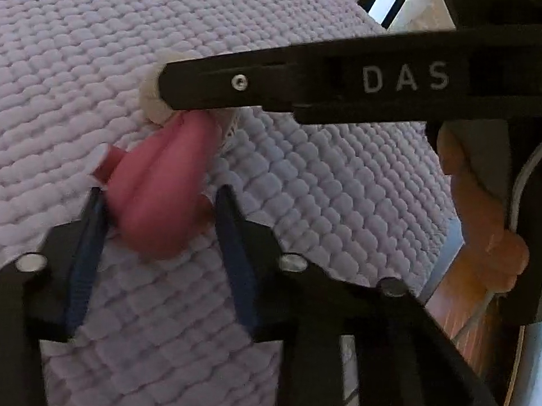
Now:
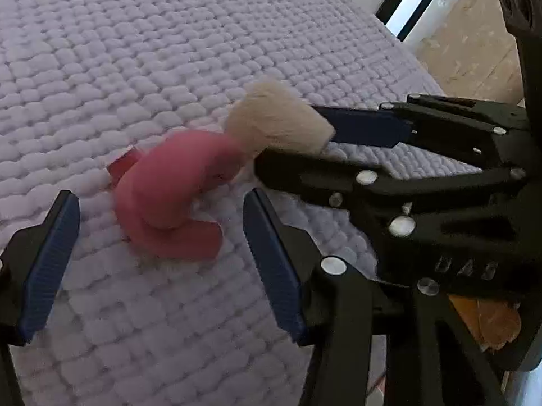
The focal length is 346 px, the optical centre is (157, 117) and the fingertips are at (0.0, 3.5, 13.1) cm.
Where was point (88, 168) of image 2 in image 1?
[41, 183]
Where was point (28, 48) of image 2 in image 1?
out of view
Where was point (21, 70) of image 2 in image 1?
out of view
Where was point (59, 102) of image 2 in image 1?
[14, 116]
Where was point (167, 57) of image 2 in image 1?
[123, 60]
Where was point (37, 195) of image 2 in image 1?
out of view
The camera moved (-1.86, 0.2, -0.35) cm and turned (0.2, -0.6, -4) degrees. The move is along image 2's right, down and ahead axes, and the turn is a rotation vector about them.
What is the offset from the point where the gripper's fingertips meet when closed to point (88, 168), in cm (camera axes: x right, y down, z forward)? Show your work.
Match in image 1: (41, 183)
Lens distortion: too large to triangulate
Depth ≈ 12.8 cm
Right of the camera = (x − centre x) × depth ÷ focal length = (88 − 157) × 12.8 ÷ 346 = -2.6 cm
Down from the camera = (y − centre y) × depth ÷ focal length = (168 − 117) × 12.8 ÷ 346 = 1.9 cm
Offset = (right, down, depth) − fingertips = (-2.6, 1.9, 12.8) − (0.0, 3.5, 13.1) = (-2.6, -1.6, -0.3) cm
Between the fingers? maybe
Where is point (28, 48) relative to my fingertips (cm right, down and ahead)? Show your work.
Match in image 1: out of view, so can't triangulate
Depth ≈ 16.1 cm
Right of the camera ≈ -6.4 cm
Down from the camera ≈ -3.4 cm
Offset = (right, down, depth) − fingertips = (-6.4, -3.4, 16.1) − (0.0, 3.5, 13.1) = (-6.4, -6.9, 3.0) cm
Between the fingers? no
